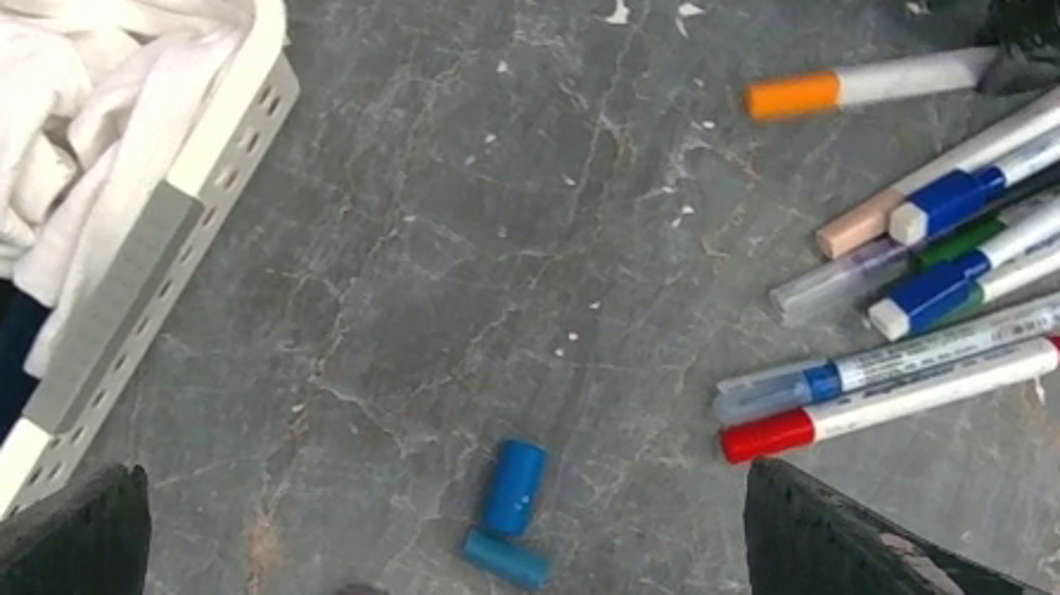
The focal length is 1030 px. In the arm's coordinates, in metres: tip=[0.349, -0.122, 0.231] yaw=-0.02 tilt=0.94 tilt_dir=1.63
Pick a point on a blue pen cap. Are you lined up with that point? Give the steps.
Blue pen cap: pixel (518, 463)
Going straight down, the gripper lands at: (508, 438)
Offset right in the picture ~ 0.003 m
Offset up in the picture ~ -0.009 m
Picture right, in the arm's axes = (cos(yaw), sin(yaw)) = (cos(-0.02), sin(-0.02)) = (1.000, -0.020)
Picture up, in the arm's axes = (-sin(yaw), cos(yaw)) = (0.020, 1.000)
Move = offset right * picture right + offset up * picture up = 0.003 * (1.000, -0.020) + (-0.009) * (0.020, 1.000) = (0.003, -0.009) m
New position = tip + move = (0.349, -0.122) + (0.003, -0.009) = (0.352, -0.131) m
Distance to move = sqrt(0.003**2 + (-0.009)**2) = 0.009 m
Lined up (within 0.02 m)? 0.009 < 0.02, so yes
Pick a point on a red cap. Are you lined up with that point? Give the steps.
Red cap: pixel (783, 432)
Going straight down, the gripper lands at: (508, 438)
Offset right in the picture ~ 0.094 m
Offset up in the picture ~ 0.002 m
Picture right, in the arm's axes = (cos(yaw), sin(yaw)) = (cos(-0.02), sin(-0.02)) = (1.000, -0.020)
Picture up, in the arm's axes = (-sin(yaw), cos(yaw)) = (0.020, 1.000)
Move = offset right * picture right + offset up * picture up = 0.094 * (1.000, -0.020) + 0.002 * (0.020, 1.000) = (0.094, 0.000) m
New position = tip + move = (0.349, -0.122) + (0.094, 0.000) = (0.443, -0.122) m
Distance to move = sqrt(0.094**2 + 0.000**2) = 0.094 m
Lined up (within 0.02 m)? 0.094 >= 0.02, so no
